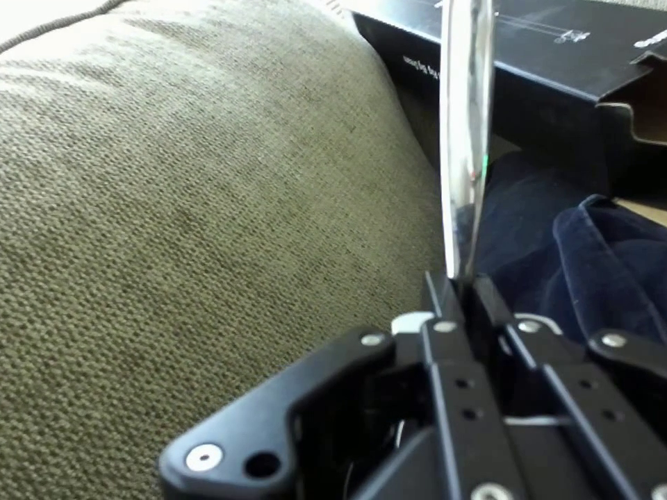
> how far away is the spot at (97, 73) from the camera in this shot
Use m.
about 0.289 m
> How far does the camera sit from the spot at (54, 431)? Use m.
about 0.174 m
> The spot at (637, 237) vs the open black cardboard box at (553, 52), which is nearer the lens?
the spot at (637, 237)
